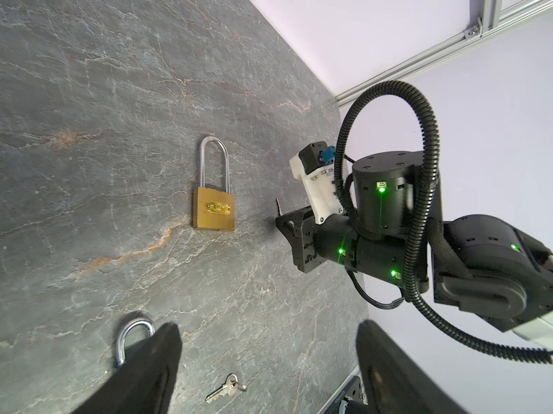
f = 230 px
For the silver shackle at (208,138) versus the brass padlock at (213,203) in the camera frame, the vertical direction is up.
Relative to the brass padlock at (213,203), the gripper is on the right.
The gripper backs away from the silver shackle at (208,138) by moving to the right.
